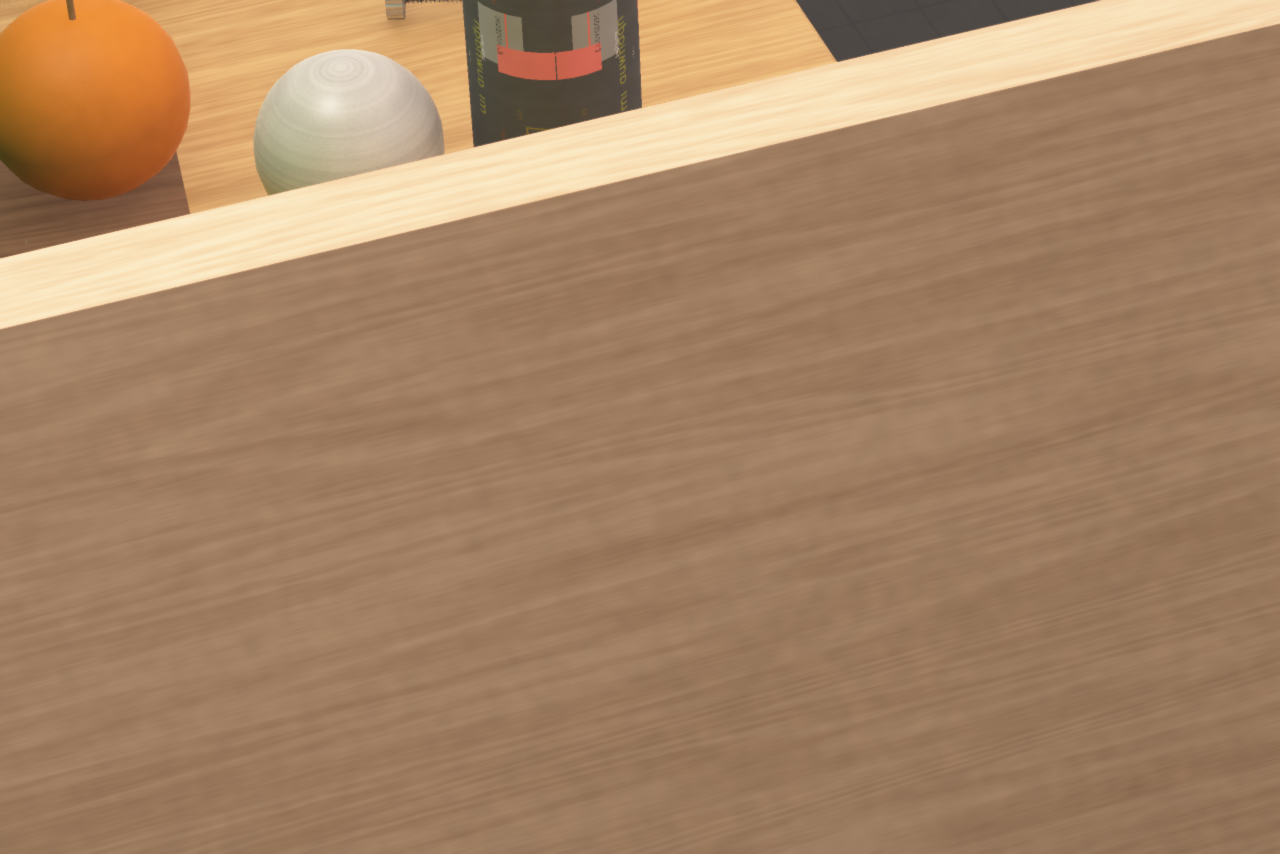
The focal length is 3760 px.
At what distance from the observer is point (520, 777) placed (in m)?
0.80

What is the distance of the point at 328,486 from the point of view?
0.72 m

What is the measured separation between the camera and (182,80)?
4.364 ft

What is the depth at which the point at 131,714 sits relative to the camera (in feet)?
2.44

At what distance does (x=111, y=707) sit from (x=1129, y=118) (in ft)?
0.76

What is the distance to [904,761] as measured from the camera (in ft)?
2.73

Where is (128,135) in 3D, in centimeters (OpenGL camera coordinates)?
(-17.8, 10.2, -131.1)

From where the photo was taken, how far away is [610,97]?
4.262 ft

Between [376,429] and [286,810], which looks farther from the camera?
[286,810]

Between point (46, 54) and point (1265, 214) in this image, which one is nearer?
point (1265, 214)

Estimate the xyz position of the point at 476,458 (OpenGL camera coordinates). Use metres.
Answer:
(-0.032, -0.006, -0.733)

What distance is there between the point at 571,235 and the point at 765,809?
176 mm

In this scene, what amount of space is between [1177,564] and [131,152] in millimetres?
588

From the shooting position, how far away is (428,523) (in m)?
0.74

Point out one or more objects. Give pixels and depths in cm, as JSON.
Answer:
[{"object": "ball", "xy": [343, 121], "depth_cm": 128.2}]

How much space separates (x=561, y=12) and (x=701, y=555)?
524mm

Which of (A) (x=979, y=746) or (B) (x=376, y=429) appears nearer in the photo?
(B) (x=376, y=429)

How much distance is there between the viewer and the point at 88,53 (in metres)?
1.31
